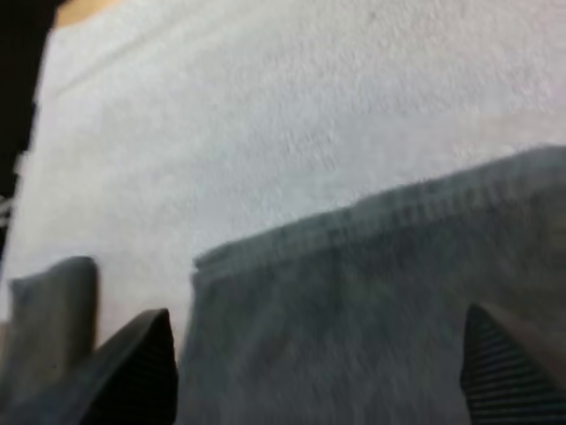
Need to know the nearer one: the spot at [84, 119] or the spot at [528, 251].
spot at [528, 251]

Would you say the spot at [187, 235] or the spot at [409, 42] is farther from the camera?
spot at [187, 235]

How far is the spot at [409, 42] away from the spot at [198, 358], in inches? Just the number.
11.0

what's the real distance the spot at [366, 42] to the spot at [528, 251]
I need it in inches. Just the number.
7.2

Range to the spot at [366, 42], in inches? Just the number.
14.9

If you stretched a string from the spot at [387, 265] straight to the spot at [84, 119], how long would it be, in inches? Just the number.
17.6

